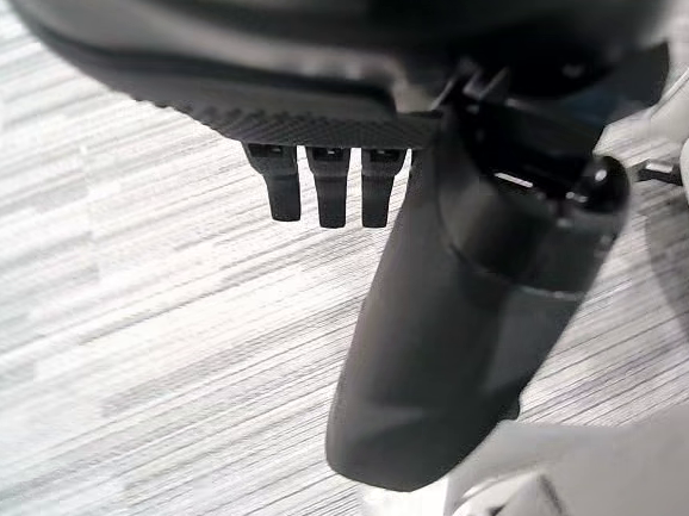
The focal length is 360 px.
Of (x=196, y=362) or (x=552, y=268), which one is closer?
(x=552, y=268)

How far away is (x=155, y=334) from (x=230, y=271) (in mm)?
155

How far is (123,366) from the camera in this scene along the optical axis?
1.957ft

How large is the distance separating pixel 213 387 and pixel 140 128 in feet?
1.87

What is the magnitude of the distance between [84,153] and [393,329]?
928 millimetres

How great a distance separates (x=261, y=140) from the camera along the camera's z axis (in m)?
0.08

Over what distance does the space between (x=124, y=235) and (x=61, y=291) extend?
139 mm

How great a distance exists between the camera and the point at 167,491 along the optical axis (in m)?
0.52

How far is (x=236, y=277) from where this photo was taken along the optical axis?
635 mm

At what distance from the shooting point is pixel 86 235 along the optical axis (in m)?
0.70

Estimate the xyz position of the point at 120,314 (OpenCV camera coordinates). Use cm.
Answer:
(-37.7, 9.5, 63.1)

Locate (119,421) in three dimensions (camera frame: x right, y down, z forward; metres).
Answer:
(-0.341, 0.249, 0.565)

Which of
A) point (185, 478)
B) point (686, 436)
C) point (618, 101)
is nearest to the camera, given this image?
point (618, 101)

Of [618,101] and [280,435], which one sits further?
[280,435]

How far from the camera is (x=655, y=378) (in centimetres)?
50.1

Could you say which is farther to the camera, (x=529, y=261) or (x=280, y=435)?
(x=280, y=435)

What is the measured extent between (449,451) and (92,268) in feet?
2.49

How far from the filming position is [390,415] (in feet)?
0.25

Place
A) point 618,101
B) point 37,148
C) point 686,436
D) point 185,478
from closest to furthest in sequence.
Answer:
1. point 618,101
2. point 686,436
3. point 185,478
4. point 37,148

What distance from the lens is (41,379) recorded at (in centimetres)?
60.3

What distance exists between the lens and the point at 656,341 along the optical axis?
0.52 m

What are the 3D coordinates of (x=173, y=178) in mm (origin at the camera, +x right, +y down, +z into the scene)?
(-333, -155, 730)

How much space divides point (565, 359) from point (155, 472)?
626 mm
